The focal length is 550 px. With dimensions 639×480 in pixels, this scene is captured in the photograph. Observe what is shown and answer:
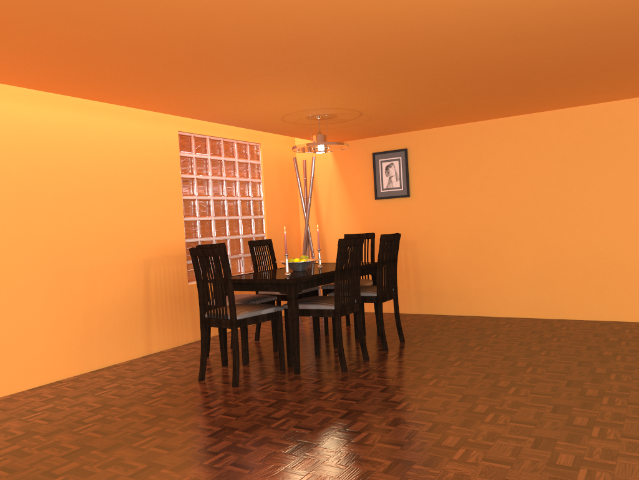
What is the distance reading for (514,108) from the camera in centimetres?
434

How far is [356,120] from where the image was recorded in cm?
448

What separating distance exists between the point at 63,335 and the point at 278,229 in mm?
2465

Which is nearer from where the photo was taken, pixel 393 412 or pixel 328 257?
pixel 393 412

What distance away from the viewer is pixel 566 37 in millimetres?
2645

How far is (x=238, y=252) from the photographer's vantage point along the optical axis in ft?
16.6

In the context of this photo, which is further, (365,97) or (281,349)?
(365,97)

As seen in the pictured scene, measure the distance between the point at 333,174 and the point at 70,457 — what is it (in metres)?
3.90

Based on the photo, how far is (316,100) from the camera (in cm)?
366

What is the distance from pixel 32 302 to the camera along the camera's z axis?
3396 mm

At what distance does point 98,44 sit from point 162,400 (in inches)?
70.9

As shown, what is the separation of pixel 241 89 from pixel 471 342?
2.32 m

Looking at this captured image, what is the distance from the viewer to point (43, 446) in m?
2.40

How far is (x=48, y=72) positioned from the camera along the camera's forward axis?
107 inches

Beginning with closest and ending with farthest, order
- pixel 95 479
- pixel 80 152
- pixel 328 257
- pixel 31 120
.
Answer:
1. pixel 95 479
2. pixel 31 120
3. pixel 80 152
4. pixel 328 257

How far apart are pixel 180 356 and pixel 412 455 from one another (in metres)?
2.35

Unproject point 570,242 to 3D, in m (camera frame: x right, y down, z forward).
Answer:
(2.04, 0.02, 4.50)

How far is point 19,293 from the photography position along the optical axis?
10.9 feet

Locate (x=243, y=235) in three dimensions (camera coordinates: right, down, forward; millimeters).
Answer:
(-707, -43, 5115)

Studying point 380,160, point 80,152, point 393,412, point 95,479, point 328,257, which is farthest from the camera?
point 328,257

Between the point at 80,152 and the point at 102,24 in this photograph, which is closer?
the point at 102,24

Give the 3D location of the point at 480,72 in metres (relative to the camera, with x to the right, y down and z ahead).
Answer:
(0.93, -0.97, 3.21)

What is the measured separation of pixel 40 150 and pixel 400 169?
10.1 ft
